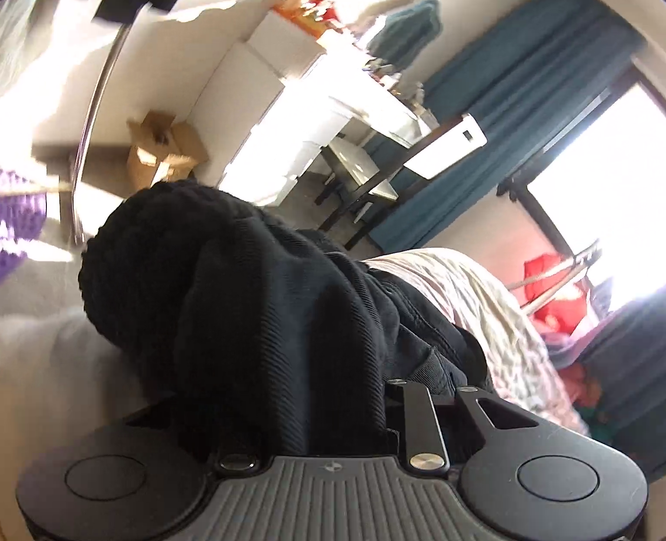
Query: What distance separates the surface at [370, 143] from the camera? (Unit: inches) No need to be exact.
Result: 72 inches
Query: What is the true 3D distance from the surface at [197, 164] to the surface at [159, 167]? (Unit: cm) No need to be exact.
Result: 14 centimeters
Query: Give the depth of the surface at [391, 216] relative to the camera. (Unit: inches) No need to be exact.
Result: 73 inches
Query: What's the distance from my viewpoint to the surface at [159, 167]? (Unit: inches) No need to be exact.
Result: 35 inches
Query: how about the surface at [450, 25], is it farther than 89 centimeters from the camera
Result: yes
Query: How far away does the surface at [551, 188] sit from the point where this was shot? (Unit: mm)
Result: 1562 millimeters
